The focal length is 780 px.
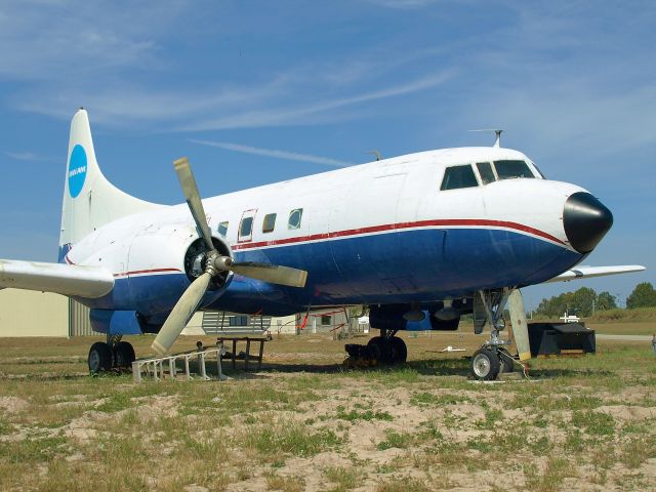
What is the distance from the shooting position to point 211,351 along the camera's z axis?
54.3 ft

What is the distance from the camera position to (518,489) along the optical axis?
683cm

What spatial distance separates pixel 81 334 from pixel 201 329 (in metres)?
10.5

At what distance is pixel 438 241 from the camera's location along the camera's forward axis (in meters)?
14.4

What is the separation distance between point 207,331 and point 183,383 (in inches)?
1899

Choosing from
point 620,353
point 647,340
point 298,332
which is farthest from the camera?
point 298,332

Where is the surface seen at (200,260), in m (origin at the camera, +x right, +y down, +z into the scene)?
(-2.71, 0.32, 16.53)

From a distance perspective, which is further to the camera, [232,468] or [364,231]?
[364,231]

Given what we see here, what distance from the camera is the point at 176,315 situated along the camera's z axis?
1589cm

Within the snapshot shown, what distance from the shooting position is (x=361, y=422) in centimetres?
973

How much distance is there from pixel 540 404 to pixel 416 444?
3.03 meters

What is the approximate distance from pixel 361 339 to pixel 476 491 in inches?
1528

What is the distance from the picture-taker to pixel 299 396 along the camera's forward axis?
12.3 metres

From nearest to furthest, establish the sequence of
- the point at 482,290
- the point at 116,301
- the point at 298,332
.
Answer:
the point at 482,290, the point at 116,301, the point at 298,332

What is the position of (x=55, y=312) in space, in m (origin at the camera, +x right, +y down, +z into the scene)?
(-22.20, 5.39, 63.47)

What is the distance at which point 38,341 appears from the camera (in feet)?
166

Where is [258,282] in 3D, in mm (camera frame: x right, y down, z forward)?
(-1581, 832, 17781)

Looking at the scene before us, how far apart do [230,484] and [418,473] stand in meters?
1.81

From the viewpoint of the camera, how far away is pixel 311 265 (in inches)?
658

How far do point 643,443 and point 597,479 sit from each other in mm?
1584

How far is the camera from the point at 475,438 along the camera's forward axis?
895 cm

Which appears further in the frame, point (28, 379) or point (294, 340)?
point (294, 340)

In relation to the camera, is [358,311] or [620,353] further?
[620,353]
